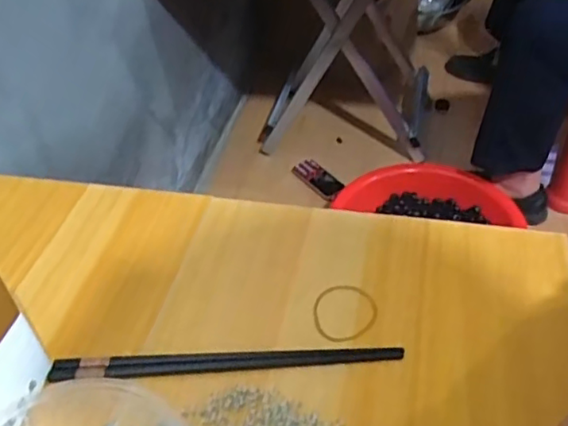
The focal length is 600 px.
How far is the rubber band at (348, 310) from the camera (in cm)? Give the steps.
Edges: (312, 313), (378, 313)
Physical span ~ 4.8 cm
Span in the image = 378 - 312 = 66 px
Distance = focal length * physical span / span in the image = 600 * 4.8 / 66 = 43.6 cm
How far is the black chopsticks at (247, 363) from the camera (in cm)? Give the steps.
Edges: (48, 372), (404, 351)
Physical span ~ 23.8 cm
Span in the image = sqrt((404 - 48)**2 + (372 - 351)**2) = 357 px
Distance = focal length * physical span / span in the image = 600 * 23.8 / 357 = 40.0 cm
